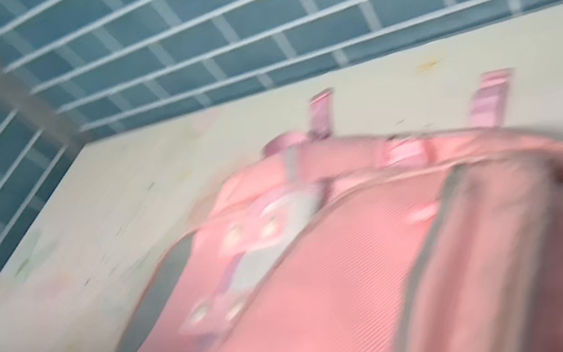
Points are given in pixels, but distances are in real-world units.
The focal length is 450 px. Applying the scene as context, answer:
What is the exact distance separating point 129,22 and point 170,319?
0.434 m

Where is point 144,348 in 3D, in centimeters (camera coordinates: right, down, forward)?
(-9.9, 12.2, 35.6)

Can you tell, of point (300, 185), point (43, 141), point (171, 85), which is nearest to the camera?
point (300, 185)

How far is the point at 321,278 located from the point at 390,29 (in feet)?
1.252

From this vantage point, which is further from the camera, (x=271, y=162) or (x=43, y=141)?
(x=43, y=141)

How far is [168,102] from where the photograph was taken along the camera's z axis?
0.768 m

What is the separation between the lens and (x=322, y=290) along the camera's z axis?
0.710ft

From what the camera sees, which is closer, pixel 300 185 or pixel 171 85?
pixel 300 185

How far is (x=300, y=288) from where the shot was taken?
8.81 inches

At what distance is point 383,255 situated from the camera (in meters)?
0.212

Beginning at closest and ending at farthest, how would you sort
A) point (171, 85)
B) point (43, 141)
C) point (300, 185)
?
point (300, 185) → point (171, 85) → point (43, 141)

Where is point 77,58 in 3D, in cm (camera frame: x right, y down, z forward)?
(-27.4, -14.6, 77.1)

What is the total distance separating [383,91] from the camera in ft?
1.571

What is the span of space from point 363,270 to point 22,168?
811mm

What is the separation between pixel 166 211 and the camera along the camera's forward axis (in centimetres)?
60.6

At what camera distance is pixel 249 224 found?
1.172 ft

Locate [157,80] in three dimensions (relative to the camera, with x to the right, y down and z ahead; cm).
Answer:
(-16.5, -12.0, 74.1)

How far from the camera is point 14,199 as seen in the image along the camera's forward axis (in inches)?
34.30

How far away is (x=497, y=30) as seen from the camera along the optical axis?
434 millimetres

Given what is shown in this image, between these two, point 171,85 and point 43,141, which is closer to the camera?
point 171,85

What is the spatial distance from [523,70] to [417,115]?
0.338 feet

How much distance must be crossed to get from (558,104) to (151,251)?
456 millimetres
